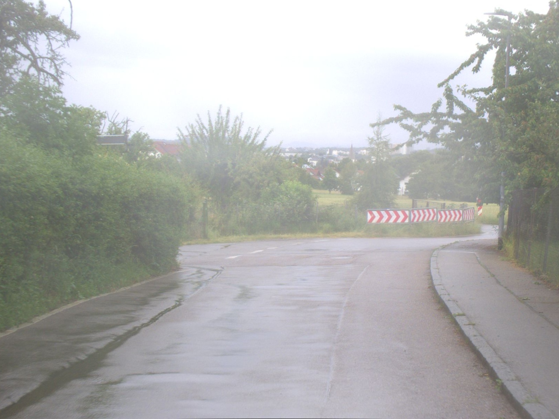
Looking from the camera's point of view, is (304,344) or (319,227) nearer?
(304,344)

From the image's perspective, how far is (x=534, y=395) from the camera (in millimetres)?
8326

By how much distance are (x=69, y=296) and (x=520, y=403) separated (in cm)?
826

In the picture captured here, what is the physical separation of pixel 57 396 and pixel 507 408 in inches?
127

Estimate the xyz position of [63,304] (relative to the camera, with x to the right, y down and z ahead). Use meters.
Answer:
(-2.68, 1.17, 14.80)

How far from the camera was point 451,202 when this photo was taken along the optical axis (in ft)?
181

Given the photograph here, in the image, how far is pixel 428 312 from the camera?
50.6 ft

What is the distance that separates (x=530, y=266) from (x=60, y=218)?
11.1 metres

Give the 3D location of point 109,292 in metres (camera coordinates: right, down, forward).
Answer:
(-2.44, 1.19, 17.22)

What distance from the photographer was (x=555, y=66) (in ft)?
105

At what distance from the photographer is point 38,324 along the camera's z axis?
13.1m

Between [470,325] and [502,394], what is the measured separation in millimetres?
4130

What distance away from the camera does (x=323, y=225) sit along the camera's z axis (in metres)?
50.5

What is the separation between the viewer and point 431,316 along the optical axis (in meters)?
15.1

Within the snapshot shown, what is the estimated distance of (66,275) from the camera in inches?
615

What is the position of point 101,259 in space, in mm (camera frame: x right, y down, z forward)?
(-2539, 716, 17067)

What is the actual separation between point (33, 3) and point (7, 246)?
8.49 m

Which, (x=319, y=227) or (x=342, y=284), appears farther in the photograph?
(x=319, y=227)

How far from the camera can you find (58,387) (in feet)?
30.0

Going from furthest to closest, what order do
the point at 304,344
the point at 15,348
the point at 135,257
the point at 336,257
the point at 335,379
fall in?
the point at 336,257
the point at 135,257
the point at 304,344
the point at 15,348
the point at 335,379

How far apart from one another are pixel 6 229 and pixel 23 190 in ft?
1.40

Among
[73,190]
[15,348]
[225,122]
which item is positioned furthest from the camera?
[225,122]
